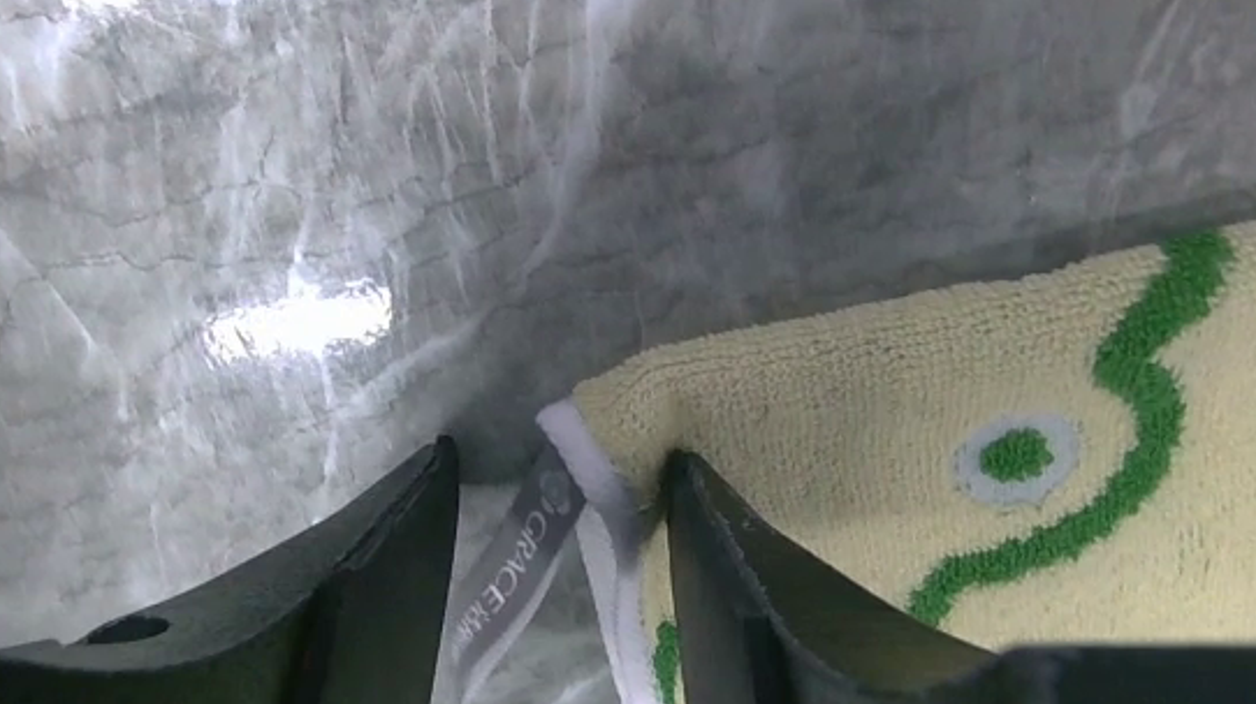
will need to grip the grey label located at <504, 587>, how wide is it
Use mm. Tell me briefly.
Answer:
The grey label located at <504, 587> is roughly 12 millimeters across.
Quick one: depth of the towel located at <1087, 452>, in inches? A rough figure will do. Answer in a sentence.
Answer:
The towel located at <1087, 452> lies at roughly 6 inches from the camera.
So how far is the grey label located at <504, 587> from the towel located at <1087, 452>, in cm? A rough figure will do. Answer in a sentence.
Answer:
The actual distance between the grey label located at <504, 587> and the towel located at <1087, 452> is close to 10 centimeters.
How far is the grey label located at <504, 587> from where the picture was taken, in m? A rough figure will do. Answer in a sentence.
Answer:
The estimated depth of the grey label located at <504, 587> from the camera is 0.16 meters.
